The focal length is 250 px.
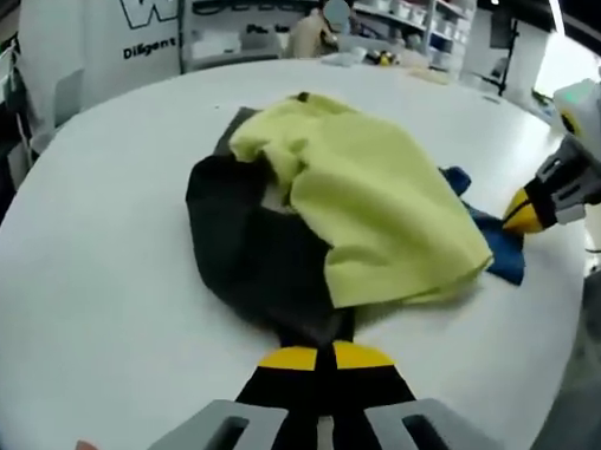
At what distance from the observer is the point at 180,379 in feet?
0.361

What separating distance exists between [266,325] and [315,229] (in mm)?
65

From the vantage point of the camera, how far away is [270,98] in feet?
1.480

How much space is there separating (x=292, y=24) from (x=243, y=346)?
3089 mm

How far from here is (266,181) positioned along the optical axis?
0.205 m

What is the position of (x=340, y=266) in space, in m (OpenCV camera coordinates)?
(0.021, 0.022, 0.134)

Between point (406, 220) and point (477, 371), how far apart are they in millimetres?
111

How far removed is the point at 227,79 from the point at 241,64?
313 mm

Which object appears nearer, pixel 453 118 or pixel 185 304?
pixel 185 304

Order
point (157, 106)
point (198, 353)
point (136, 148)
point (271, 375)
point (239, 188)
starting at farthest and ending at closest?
point (157, 106) → point (136, 148) → point (239, 188) → point (198, 353) → point (271, 375)

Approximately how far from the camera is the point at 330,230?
0.147 meters

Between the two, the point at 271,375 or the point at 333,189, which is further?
the point at 333,189

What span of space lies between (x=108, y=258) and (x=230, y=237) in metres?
0.125

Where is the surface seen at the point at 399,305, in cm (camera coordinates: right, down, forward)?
(6.3, 5.2, 14.8)

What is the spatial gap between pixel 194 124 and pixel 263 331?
1.131 ft

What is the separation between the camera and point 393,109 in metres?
0.448

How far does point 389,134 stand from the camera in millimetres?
199

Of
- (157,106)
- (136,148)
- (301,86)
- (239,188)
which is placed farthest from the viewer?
(301,86)

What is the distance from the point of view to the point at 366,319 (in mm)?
142

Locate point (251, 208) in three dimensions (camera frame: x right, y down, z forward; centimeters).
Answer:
(-3.2, -1.1, 16.2)

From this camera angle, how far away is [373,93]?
52.7 cm

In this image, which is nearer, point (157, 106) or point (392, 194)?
point (392, 194)

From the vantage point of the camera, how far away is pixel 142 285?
15.2cm
